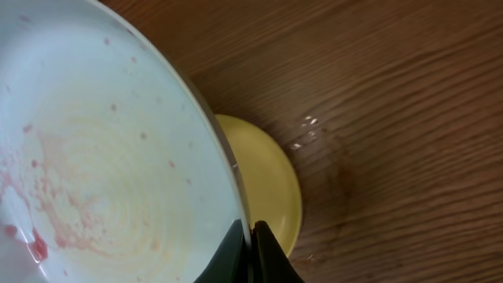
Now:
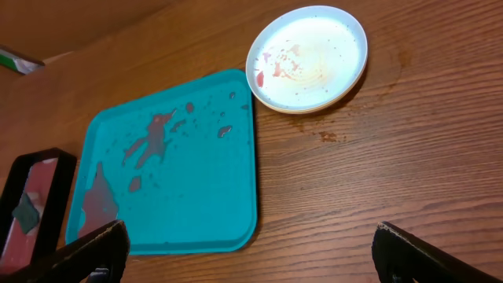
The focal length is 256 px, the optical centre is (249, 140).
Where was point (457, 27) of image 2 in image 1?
[403, 130]
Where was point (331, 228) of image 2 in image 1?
out of view
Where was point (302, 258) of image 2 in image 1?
out of view
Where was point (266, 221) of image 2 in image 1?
out of view
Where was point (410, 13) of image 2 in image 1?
[340, 106]
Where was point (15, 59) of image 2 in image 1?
out of view
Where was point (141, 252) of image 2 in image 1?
out of view
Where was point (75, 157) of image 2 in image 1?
out of view
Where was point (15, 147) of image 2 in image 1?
out of view
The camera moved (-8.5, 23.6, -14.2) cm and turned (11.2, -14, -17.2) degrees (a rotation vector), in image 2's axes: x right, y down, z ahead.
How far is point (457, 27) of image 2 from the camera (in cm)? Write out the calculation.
In image 1: (403, 130)
Lens distortion: small
Without the rotation = (403, 130) rotated by (-11.2, 14, 17.2) degrees = (498, 252)
Parallax in y = 252 - 27 = 225 px
Pixels from centre = 252 - 140 = 112 px
Depth = (focal length * move down - pixels from centre * move ahead) / parallax = (256 * 23.6 - 112 * (-14.2)) / 225 = (6041.6 - (-1590.4)) / 225 = 7632 / 225 = 33.9 cm
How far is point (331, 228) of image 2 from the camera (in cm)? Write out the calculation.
In image 1: out of view, so can't triangulate
Depth by eye ≈ 31.9 cm
